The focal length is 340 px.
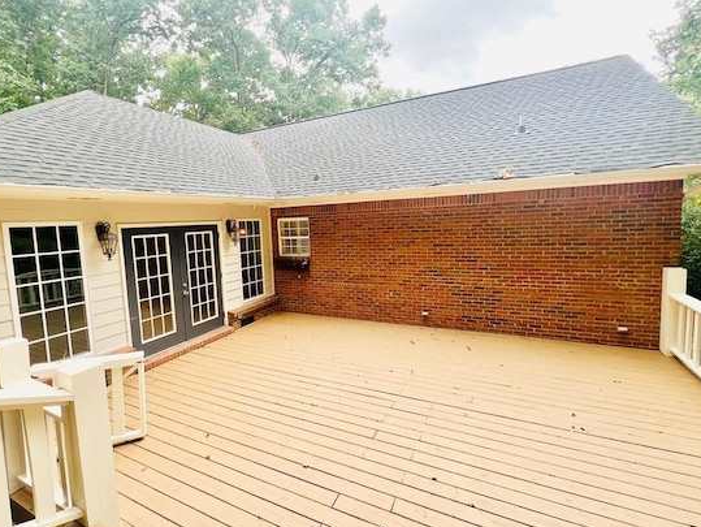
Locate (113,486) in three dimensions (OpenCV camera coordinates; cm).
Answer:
(-132, 123, 188)

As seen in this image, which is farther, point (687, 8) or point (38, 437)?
point (687, 8)

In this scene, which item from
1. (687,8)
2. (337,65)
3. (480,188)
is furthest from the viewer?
(337,65)

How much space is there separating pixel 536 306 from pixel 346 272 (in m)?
3.33

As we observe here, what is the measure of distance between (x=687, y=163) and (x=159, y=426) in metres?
6.64

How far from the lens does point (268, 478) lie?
263 cm

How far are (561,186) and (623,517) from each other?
4154 mm

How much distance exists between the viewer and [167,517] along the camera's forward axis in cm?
227

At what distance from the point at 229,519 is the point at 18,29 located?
63.3 ft

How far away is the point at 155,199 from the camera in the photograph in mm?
4606

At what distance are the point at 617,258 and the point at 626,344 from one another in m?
1.25

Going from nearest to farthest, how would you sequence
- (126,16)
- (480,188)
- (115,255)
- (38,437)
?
(38,437), (115,255), (480,188), (126,16)

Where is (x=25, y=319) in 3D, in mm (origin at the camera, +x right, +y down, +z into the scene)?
(-3496, 591, 3519)

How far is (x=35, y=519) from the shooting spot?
5.31 feet

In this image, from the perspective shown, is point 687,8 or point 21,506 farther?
point 687,8

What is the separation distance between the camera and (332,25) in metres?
19.7

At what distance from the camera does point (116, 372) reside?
9.26ft

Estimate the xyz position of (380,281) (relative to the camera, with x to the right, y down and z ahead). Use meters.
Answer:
(0.56, 0.33, 6.58)

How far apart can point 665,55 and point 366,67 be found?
1367 cm

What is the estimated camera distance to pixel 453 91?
7.80 m

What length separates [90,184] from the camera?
363 centimetres

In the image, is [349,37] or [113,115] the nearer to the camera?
[113,115]

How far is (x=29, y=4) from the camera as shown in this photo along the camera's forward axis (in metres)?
12.5
